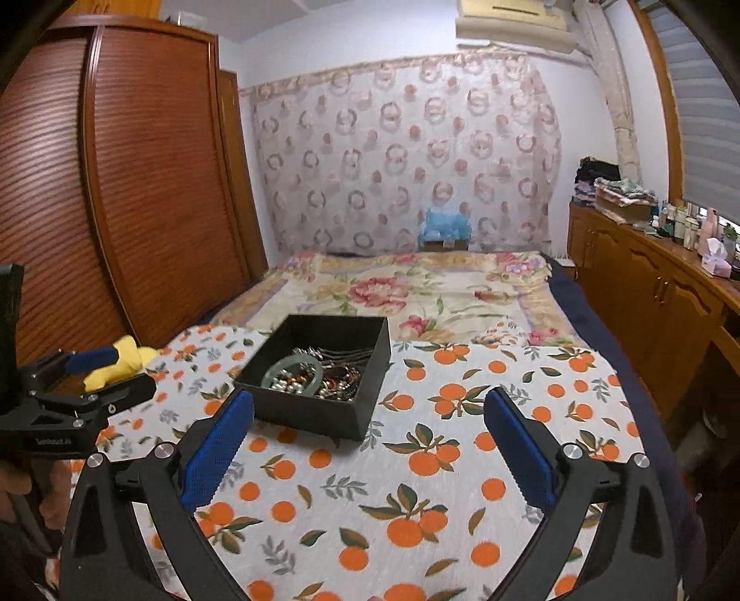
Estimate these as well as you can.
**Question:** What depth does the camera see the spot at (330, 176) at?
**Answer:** 1980mm

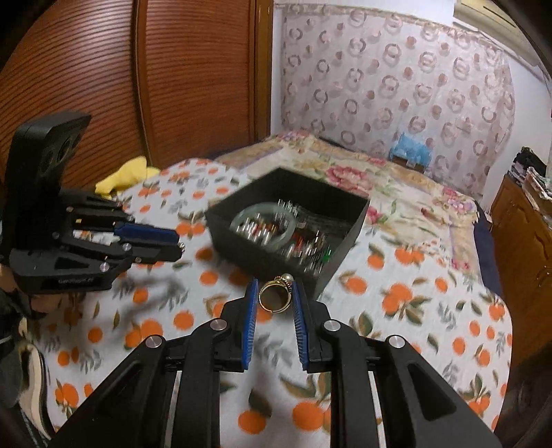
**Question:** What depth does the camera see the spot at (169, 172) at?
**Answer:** 404mm

